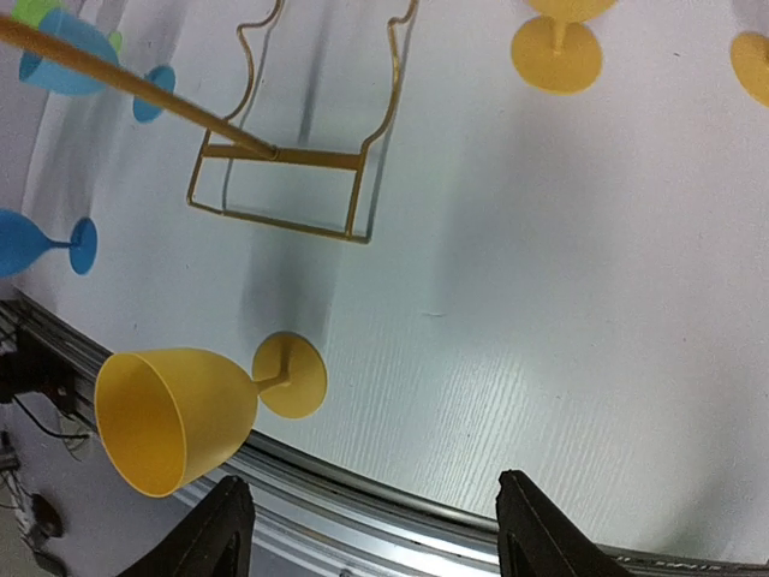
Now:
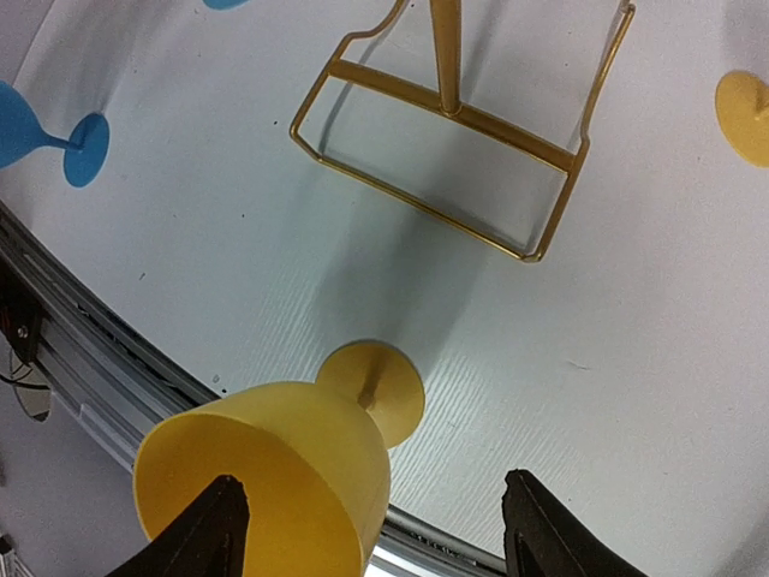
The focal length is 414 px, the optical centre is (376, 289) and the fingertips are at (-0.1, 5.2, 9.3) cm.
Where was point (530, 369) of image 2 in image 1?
[395, 325]
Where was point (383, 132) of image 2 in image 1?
[254, 183]
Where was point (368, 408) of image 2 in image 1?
[285, 383]
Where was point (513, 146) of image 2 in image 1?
[316, 165]
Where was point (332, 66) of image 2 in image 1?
[204, 151]
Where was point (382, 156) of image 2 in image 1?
[259, 199]
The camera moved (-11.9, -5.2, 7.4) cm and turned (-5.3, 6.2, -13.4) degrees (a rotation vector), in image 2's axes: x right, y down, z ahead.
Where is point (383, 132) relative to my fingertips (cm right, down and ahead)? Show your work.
In image 1: (254, 183)
Lens distortion: small
Corrected for the turn = (254, 183) rotated by (5.3, -6.2, 13.4) degrees = (234, 104)
Parallax in x = 234 - 383 = -149 px
Pixels from centre = 234 - 376 = -142 px
Depth = (focal length · move right - pixels from centre · move ahead) / parallax = (414 · (-11.9) - (-142) · 7.4) / (-149) = (-4926.6 - (-1050.8)) / (-149) = -3875.8 / (-149) = 26.0 cm
Right of the camera ≈ 0.5 cm
Down from the camera ≈ -10.3 cm
Offset = (right, down, depth) - fingertips = (0.5, -10.3, 26.0) - (-0.1, 5.2, 9.3) = (0.6, -15.5, 16.7) cm
Between the fingers? no
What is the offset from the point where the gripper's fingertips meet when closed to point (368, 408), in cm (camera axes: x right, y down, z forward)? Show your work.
In image 1: (285, 383)
Lens distortion: small
Corrected for the turn = (285, 383) rotated by (5.3, -6.2, 13.4) degrees = (223, 317)
Parallax in x = 223 - 368 = -145 px
Pixels from centre = 223 - 376 = -153 px
Depth = (focal length · move right - pixels from centre · move ahead) / parallax = (414 · (-11.9) - (-153) · 7.4) / (-145) = (-4926.6 - (-1132.2)) / (-145) = -3794.4 / (-145) = 26.2 cm
Right of the camera ≈ -0.5 cm
Down from the camera ≈ 7.7 cm
Offset = (right, down, depth) - fingertips = (-0.5, 7.7, 26.2) - (-0.1, 5.2, 9.3) = (-0.4, 2.5, 16.9) cm
Between the fingers? no
